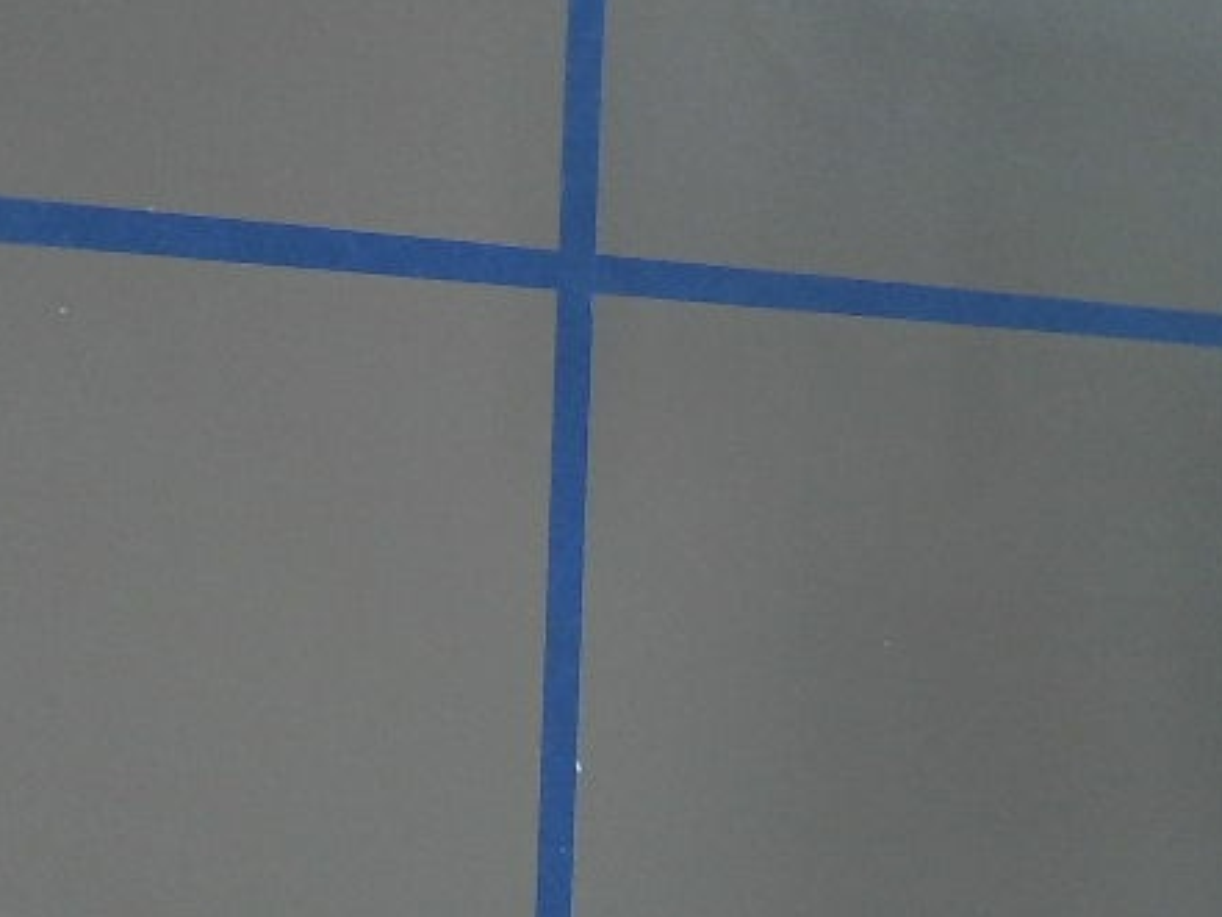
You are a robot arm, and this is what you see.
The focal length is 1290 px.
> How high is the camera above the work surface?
31.9 centimeters
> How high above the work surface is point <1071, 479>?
0.0 centimeters
